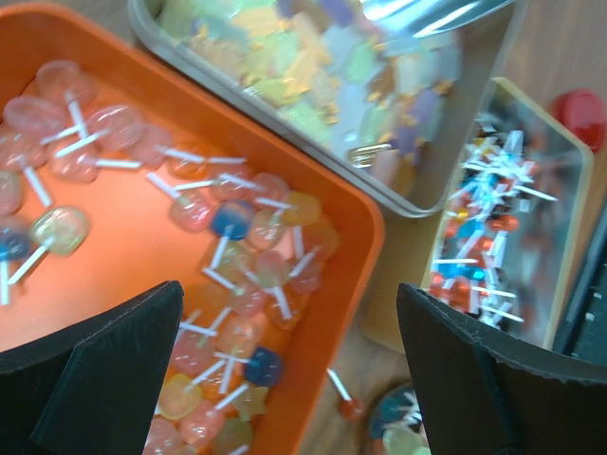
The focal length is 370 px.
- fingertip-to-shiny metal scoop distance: 23.3 centimeters
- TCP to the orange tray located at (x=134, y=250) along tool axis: 4.1 centimeters
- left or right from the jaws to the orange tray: left
